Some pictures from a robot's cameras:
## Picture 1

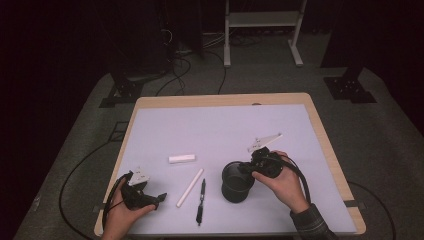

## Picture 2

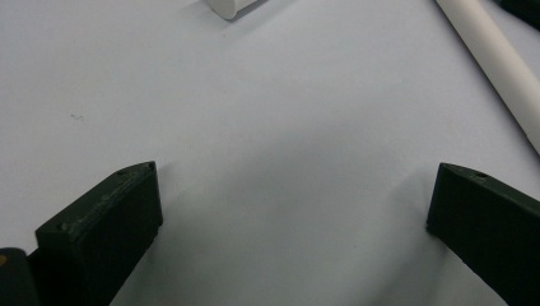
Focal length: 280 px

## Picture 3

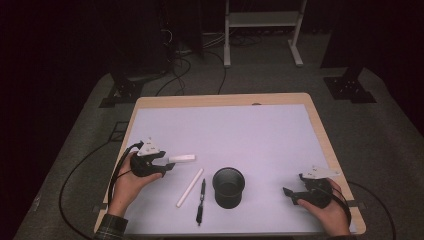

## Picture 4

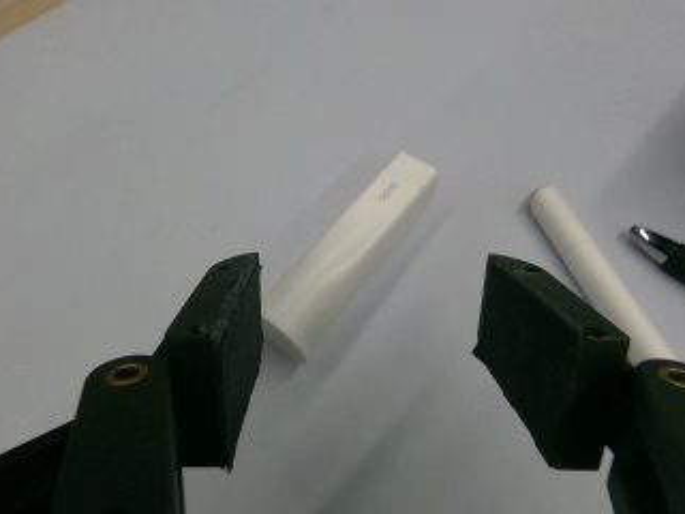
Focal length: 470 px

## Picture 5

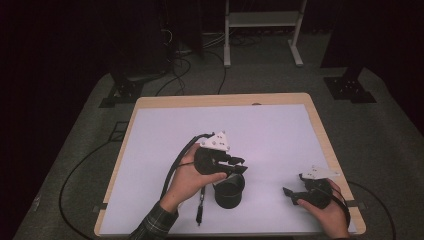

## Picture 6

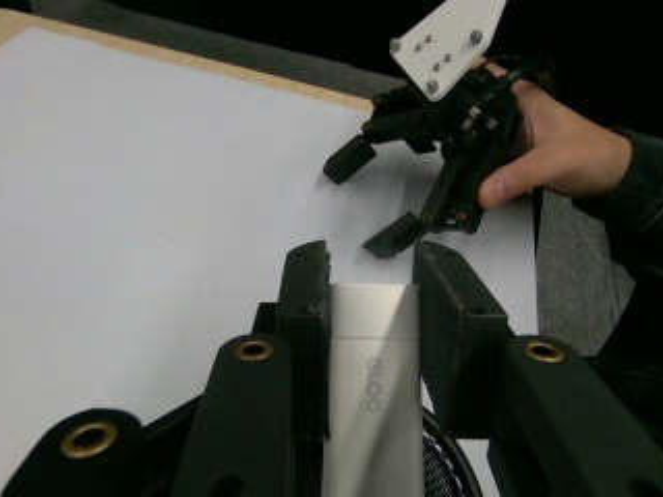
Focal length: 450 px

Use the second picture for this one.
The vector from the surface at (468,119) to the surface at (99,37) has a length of 18 cm.
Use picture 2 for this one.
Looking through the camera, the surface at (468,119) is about 12 cm away.
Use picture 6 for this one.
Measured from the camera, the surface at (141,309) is 27 cm away.
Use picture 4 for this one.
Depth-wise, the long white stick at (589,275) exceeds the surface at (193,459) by 10 cm.
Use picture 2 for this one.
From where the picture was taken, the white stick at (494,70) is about 12 cm away.
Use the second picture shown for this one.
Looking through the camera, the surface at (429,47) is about 13 cm away.
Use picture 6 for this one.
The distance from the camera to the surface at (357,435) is 9 cm.
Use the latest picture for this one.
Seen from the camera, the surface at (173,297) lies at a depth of 28 cm.
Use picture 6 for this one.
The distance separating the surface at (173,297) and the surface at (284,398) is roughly 24 cm.
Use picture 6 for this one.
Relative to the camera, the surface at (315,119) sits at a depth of 41 cm.
